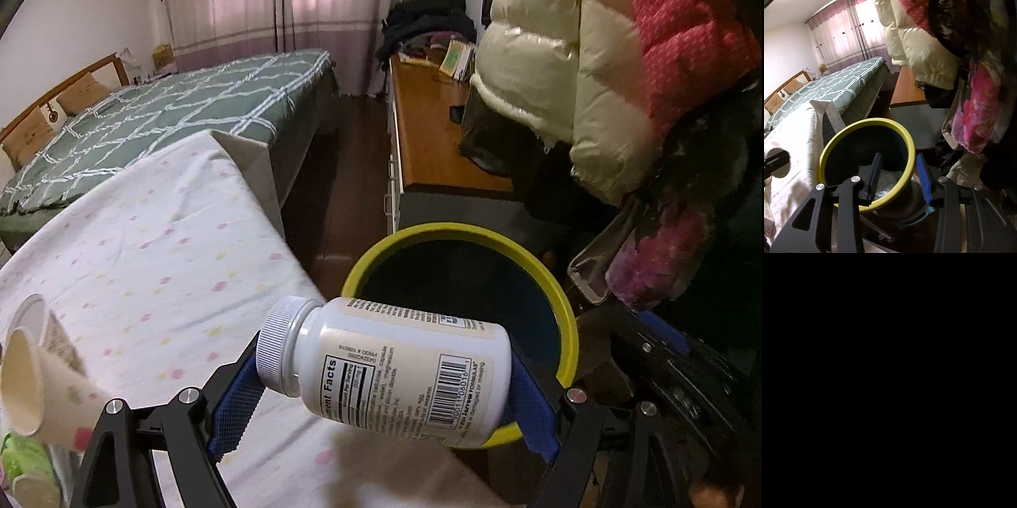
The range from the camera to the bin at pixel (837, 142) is 32 centimeters.
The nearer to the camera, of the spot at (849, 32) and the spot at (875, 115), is the spot at (875, 115).
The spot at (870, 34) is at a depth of 220 centimeters.
